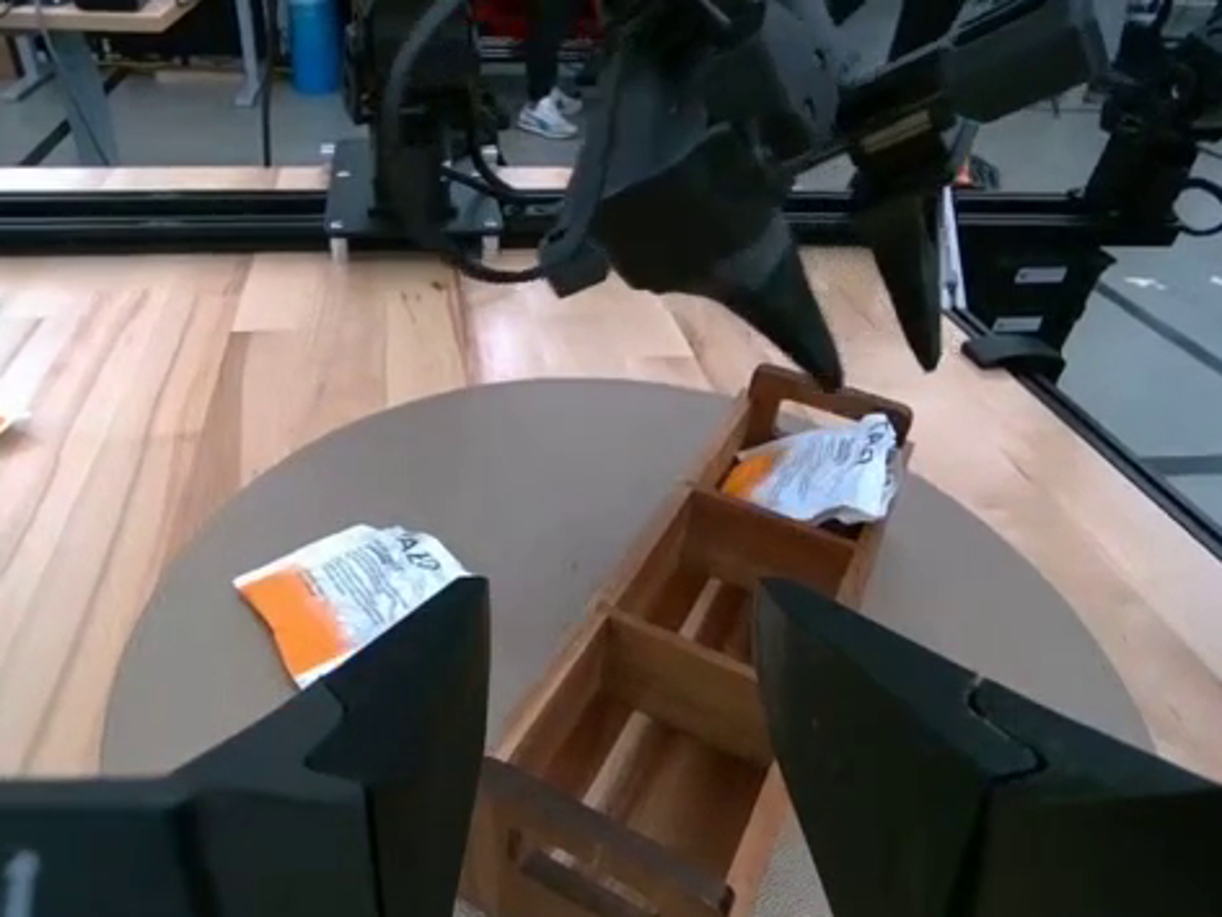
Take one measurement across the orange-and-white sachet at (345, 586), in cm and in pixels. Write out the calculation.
Physical size ~ 7.7 cm
Edge pixels: (269, 633), (429, 536)
Size in pixels = sqrt((429 - 269)**2 + (633 - 536)**2) = 187 px
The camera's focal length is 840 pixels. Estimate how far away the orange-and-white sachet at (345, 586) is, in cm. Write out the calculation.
Depth = focal length * physical size / size in pixels = 840 * 7.7 / 187 = 34.6 cm
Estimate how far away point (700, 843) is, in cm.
25.3
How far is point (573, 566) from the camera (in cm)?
35.8
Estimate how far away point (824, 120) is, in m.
0.232
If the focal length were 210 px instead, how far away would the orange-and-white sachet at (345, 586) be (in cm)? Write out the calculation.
Depth = focal length * physical size / size in pixels = 210 * 7.7 / 187 = 8.6 cm
